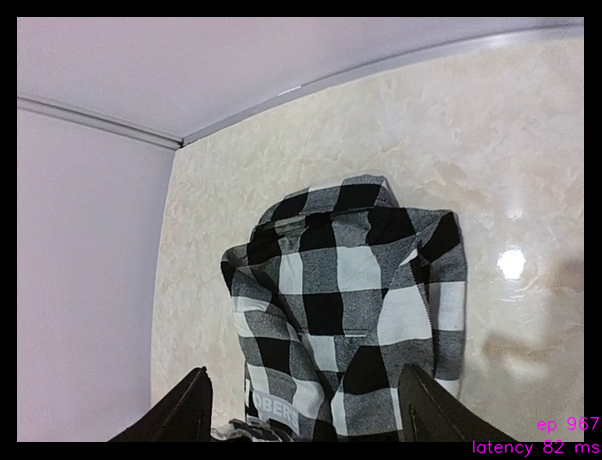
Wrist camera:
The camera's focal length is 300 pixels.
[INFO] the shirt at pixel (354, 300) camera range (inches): 9.6
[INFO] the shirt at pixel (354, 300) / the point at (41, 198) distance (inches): 24.6
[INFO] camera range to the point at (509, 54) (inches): 6.9
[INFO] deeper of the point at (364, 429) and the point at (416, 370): point at (364, 429)
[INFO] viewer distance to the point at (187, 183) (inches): 21.6
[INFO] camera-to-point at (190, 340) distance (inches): 18.0
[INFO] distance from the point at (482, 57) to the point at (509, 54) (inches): 0.9
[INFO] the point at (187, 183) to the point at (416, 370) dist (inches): 21.6
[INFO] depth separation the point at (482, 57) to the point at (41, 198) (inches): 10.4
